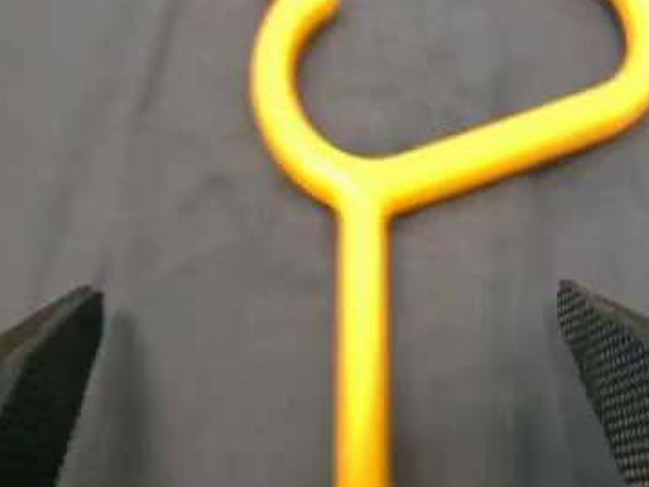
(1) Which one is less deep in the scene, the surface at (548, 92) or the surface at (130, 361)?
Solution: the surface at (130, 361)
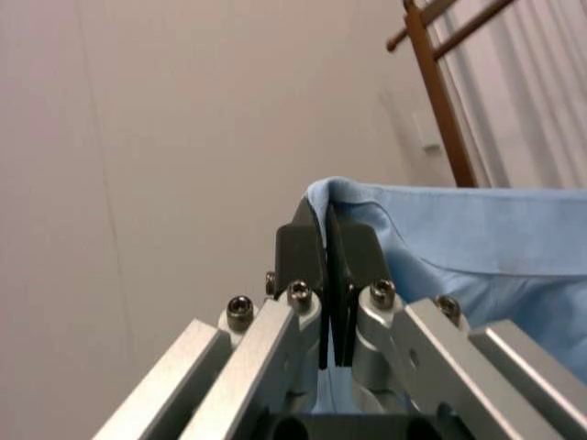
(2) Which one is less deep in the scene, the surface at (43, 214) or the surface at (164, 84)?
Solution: the surface at (43, 214)
